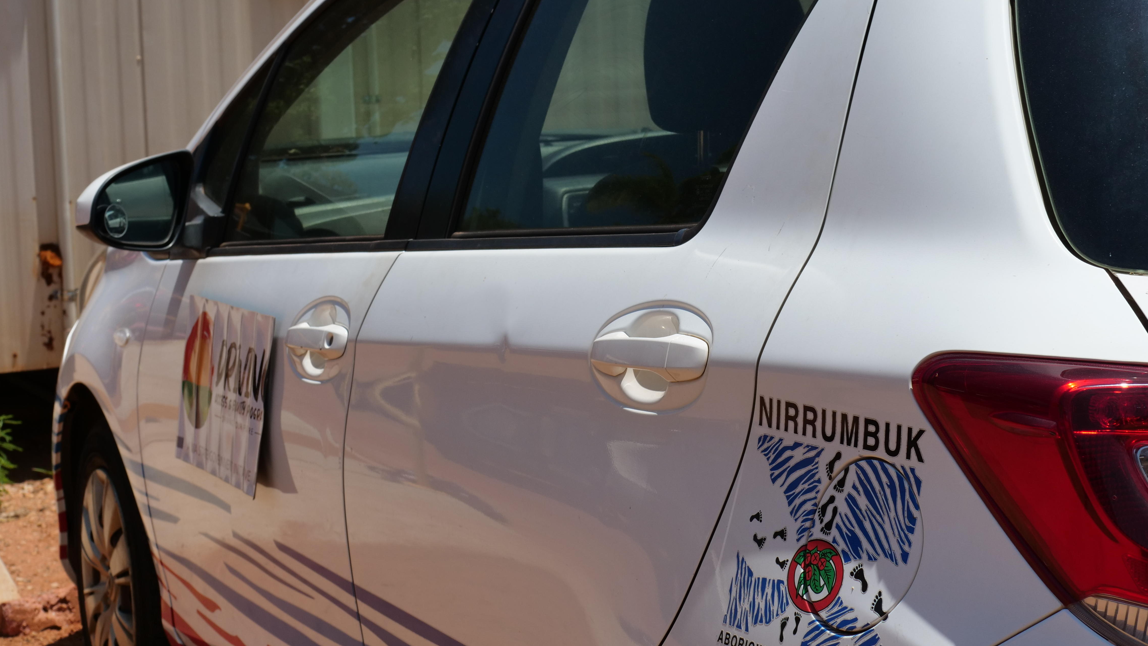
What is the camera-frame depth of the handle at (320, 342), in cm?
334.9
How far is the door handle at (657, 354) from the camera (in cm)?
244.6
